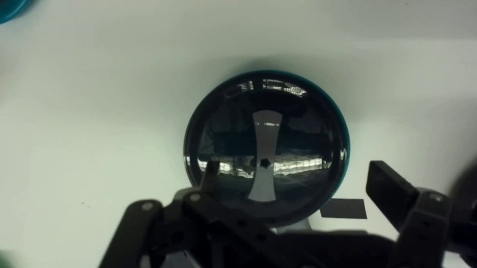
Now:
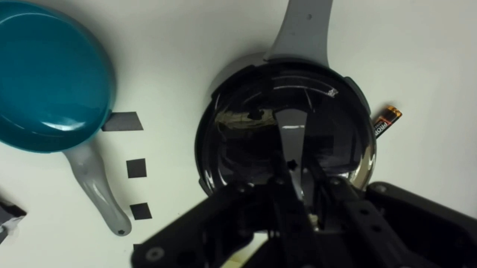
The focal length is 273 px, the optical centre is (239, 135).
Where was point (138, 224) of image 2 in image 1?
out of view
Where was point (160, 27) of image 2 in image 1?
[412, 115]
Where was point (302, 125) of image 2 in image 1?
moved
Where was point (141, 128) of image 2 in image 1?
[362, 216]
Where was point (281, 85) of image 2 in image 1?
moved
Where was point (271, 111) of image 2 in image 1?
moved
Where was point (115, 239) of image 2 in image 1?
out of view
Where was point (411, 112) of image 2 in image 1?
out of view
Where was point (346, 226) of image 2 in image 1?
on the gripper
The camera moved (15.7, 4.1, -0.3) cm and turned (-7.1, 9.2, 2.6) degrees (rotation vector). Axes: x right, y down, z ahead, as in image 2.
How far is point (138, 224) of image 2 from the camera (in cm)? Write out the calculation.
In image 1: out of view, so can't triangulate
Estimated depth: about 28.8 cm
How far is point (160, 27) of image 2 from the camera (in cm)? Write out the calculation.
In image 1: (412, 115)
Lens distortion: small
Corrected for the turn = (412, 115) rotated by (7.1, -9.2, -2.6) degrees = (356, 77)
Disparity in x = 356 - 160 = 196 px
Pixels from centre = 356 - 239 = 117 px
Depth = (focal length * move right - pixels from centre * move ahead) / disparity = (273 * 15.7 - 117 * (-0.3)) / 196 = (4286.1 - (-35.1)) / 196 = 4321.2 / 196 = 22.0 cm
